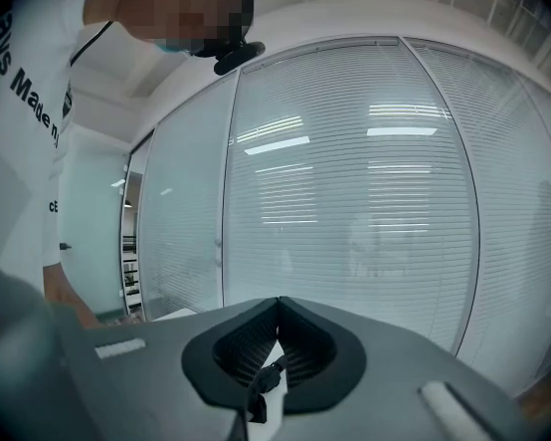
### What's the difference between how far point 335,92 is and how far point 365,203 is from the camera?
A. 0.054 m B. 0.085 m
B

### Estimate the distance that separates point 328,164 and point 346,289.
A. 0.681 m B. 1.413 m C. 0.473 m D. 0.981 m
C

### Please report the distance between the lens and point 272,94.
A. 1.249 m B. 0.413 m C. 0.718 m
C

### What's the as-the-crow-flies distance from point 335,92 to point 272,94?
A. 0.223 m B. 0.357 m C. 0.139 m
B

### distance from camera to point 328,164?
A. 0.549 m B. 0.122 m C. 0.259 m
A

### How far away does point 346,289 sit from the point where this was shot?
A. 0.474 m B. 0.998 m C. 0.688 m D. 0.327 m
A

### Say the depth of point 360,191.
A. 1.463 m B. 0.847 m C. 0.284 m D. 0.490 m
D

